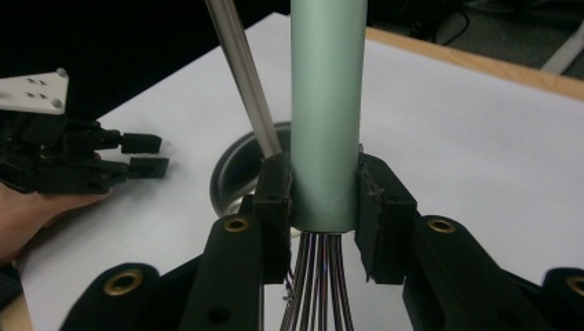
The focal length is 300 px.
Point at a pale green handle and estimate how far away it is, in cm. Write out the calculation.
Pixel: (327, 19)
Edges: (292, 116), (358, 116)
Apparent size = 358 - 292 = 66 px
True size ≈ 2.1 cm
Depth = focal length · true size / apparent size = 300 · 2.1 / 66 = 9.5 cm
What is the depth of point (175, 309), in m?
0.064
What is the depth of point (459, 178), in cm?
26.8
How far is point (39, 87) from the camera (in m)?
0.242
